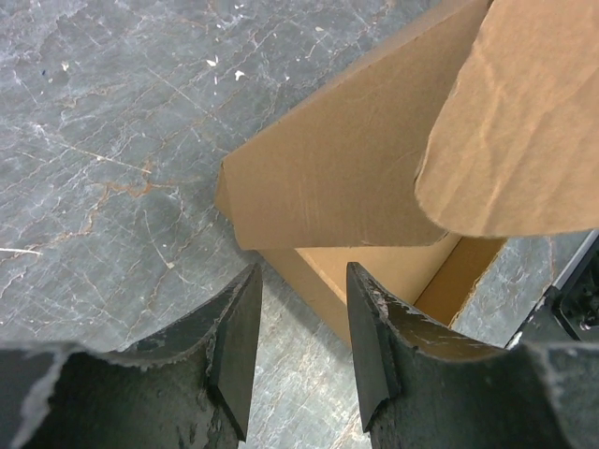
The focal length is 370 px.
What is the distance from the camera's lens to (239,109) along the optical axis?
31.4cm

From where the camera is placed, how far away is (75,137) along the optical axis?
0.260 metres

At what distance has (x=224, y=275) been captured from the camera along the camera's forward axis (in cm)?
27.1

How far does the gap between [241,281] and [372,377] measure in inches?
2.14

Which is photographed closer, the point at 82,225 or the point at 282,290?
the point at 82,225

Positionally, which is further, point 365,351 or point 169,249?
point 169,249

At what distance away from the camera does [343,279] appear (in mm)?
303

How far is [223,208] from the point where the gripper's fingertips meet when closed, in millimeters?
142

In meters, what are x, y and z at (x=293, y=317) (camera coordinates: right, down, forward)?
(-0.009, 0.072, 0.282)

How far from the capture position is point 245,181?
0.202m

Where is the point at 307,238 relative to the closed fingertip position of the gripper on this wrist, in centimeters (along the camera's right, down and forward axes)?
(0.3, -1.3, 1.0)

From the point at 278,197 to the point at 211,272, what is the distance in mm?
121

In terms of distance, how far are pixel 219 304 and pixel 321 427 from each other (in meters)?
0.212

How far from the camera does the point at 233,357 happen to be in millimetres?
89

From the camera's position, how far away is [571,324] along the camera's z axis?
374 millimetres

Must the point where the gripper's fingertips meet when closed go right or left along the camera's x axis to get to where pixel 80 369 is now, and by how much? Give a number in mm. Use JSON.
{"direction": "left", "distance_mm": 20}

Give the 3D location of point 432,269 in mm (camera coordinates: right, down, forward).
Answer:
(118, 43, 338)

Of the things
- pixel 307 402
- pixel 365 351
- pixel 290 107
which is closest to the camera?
pixel 365 351

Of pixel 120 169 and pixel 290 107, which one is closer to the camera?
pixel 120 169

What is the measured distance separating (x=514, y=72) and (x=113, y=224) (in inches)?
9.97

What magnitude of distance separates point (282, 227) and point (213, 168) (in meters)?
0.139

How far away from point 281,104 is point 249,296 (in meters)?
0.253

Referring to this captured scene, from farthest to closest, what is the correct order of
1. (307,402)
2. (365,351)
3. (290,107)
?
(290,107) > (307,402) > (365,351)

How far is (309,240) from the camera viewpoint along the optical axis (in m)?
0.158

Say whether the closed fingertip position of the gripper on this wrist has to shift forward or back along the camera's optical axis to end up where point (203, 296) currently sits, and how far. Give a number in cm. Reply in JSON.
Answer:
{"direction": "forward", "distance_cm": 11.3}

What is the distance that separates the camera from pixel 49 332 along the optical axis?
0.733 feet

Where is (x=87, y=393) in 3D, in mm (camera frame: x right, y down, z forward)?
(-22, 17, 37)
